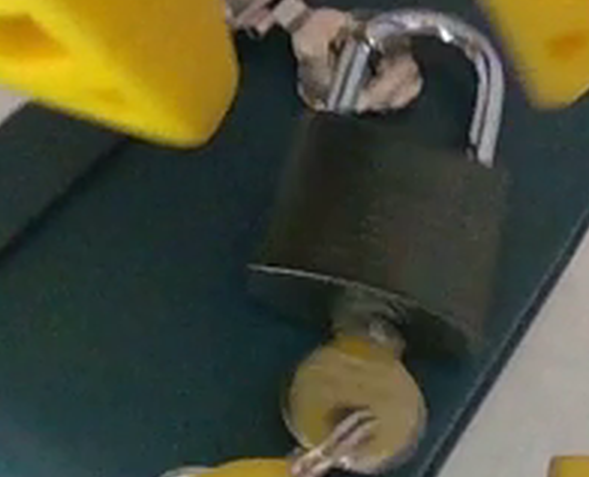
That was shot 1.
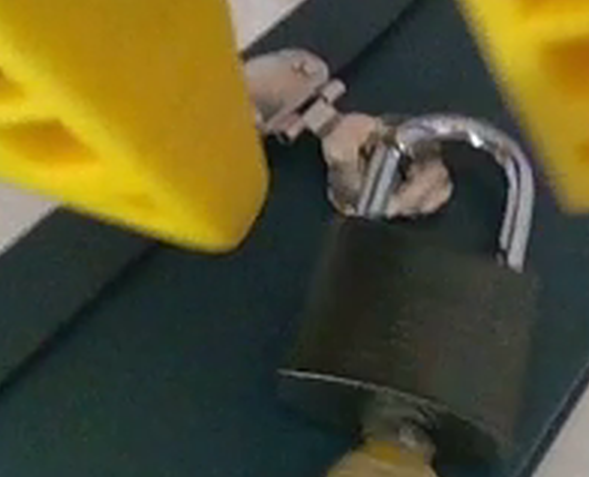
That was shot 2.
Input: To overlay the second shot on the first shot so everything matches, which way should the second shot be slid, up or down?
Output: up
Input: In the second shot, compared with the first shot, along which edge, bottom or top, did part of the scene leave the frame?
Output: bottom
